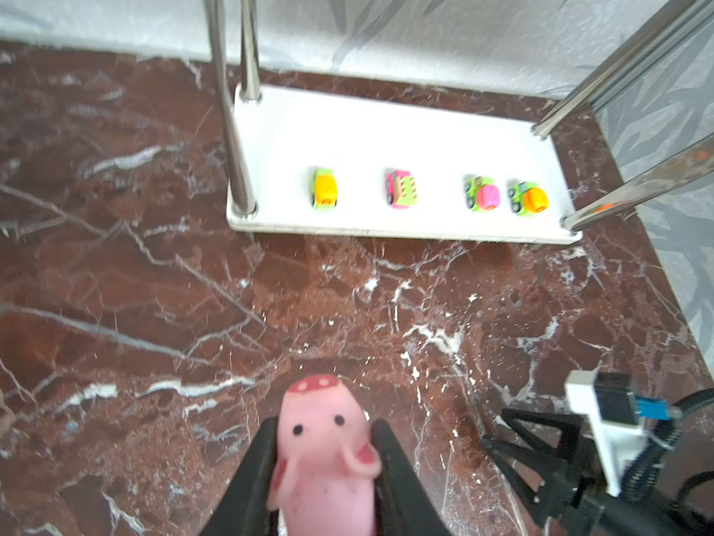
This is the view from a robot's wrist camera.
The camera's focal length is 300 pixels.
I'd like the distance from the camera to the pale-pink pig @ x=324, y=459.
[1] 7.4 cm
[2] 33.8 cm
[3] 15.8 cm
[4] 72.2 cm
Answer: 1
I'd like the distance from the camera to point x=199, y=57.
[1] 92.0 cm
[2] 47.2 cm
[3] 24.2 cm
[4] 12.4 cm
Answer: 2
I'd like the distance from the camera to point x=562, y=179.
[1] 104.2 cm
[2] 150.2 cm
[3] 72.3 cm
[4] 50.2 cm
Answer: 4
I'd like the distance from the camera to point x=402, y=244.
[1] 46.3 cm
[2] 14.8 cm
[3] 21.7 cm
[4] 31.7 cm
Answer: 1
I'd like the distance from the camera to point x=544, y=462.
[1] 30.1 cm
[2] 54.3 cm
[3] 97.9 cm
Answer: 1
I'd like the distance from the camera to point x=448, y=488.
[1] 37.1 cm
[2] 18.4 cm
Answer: 1
